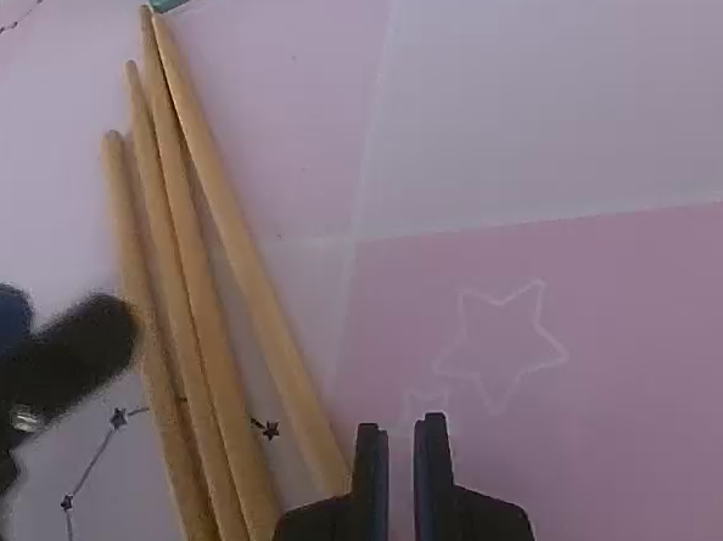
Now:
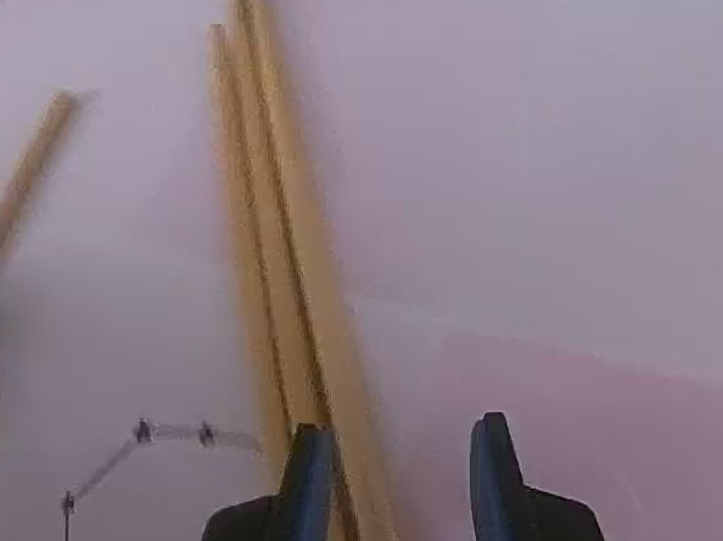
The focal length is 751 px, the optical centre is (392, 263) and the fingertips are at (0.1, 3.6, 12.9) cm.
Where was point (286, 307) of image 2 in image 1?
[201, 275]
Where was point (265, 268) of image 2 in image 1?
[180, 248]
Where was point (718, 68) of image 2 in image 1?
out of view
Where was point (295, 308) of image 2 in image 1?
[220, 269]
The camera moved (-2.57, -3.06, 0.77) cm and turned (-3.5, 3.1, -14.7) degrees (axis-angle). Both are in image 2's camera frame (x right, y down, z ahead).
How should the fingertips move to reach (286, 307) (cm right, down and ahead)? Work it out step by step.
Match in image 1: (201, 275)
Lens distortion: small
With the camera's turn undone = (201, 275) rotated by (3.5, -3.1, 14.7) degrees = (166, 174)
Disparity in y = 174 - 307 = -133 px
Pixels from centre = 174 - 263 = -89 px
Depth = (focal length * move down - pixels from centre * move ahead) / disparity = (751 * (-3.06) - (-89) * 0.77) / (-133) = (-2298.06 - (-68.53)) / (-133) = -2229.53 / (-133) = 16.8 cm
Right of the camera = (x - centre x) * depth / focal length = (286 - 392) * 16.8 / 751 = -2.4 cm
Down from the camera = (y - centre y) * depth / focal length = (307 - 263) * 16.8 / 751 = 1.0 cm
Offset = (right, down, depth) - fingertips = (-2.4, 1.0, 16.8) - (0.1, 3.6, 12.9) = (-2.5, -2.6, 3.9) cm
Would closing now pinch that exact spot? no
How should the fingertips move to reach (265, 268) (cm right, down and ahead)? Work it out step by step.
Match in image 1: (180, 248)
Lens distortion: small
With the camera's turn undone = (180, 248) rotated by (3.5, -3.1, 14.7) degrees = (152, 142)
Disparity in y = 142 - 268 = -126 px
Pixels from centre = 142 - 263 = -121 px
Depth = (focal length * move down - pixels from centre * move ahead) / disparity = (751 * (-3.06) - (-121) * 0.77) / (-126) = (-2298.06 - (-93.17)) / (-126) = -2204.89 / (-126) = 17.5 cm
Right of the camera = (x - centre x) * depth / focal length = (265 - 392) * 17.5 / 751 = -3.0 cm
Down from the camera = (y - centre y) * depth / focal length = (268 - 263) * 17.5 / 751 = 0.1 cm
Offset = (right, down, depth) - fingertips = (-3.0, 0.1, 17.5) - (0.1, 3.6, 12.9) = (-3.1, -3.5, 4.6) cm
Would closing now pinch that exact spot? no
